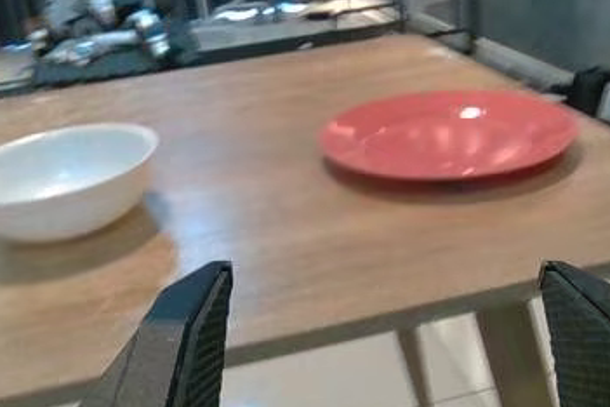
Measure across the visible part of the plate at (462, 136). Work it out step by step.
True span: about 19.7 cm
Opposite edges: (320, 149), (580, 126)
Apparent span = sqrt((580 - 320)^2 + (149 - 126)^2) = 261 px
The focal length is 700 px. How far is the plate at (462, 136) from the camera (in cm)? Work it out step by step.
Distance = focal length * true span / apparent span = 700 * 19.7 / 261 = 52.8 cm
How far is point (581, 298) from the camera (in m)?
0.099
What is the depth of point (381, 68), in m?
0.822
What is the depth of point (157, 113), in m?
0.766
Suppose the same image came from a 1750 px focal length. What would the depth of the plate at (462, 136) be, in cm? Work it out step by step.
Distance = focal length * true span / apparent span = 1750 * 19.7 / 261 = 132.1 cm
